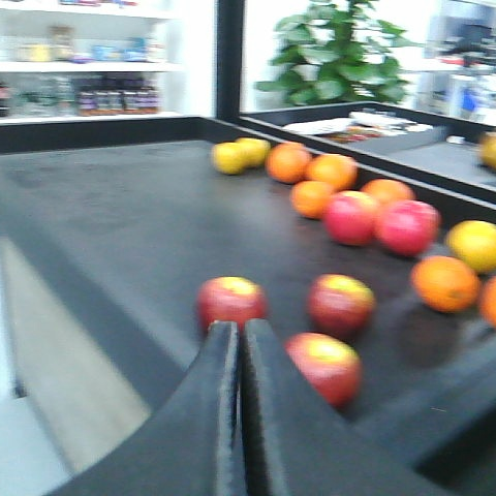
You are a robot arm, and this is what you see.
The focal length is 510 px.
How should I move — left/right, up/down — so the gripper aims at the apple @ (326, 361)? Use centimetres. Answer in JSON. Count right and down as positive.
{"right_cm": 8.2, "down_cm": 20.0}
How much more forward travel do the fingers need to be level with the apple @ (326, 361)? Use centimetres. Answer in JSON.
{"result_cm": 28.2}
